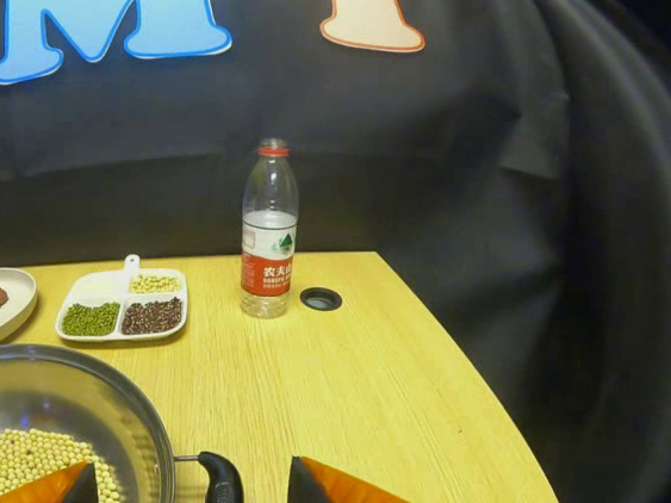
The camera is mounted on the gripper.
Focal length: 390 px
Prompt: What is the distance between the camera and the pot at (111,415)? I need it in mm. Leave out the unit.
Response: 205

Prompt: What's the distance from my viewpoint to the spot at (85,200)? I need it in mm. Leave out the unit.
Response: 458

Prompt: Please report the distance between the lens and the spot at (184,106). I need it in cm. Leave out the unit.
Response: 45.6

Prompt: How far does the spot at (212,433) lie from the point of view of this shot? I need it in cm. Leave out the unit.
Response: 26.1

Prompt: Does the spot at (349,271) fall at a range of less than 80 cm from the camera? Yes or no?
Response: yes

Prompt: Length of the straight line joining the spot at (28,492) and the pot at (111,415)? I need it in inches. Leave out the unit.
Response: 6.0

